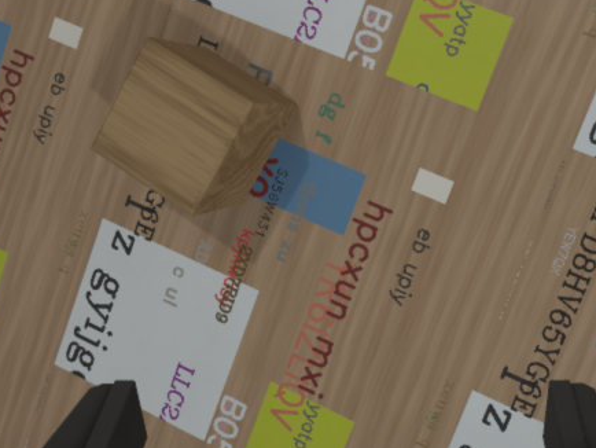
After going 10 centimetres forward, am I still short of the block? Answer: yes
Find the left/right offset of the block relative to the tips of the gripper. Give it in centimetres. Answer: I'd say 6.9 centimetres to the left.
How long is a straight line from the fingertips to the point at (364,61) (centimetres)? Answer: Looks like 23.7 centimetres.
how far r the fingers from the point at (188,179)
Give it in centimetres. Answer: The point at (188,179) is 20.7 centimetres away.
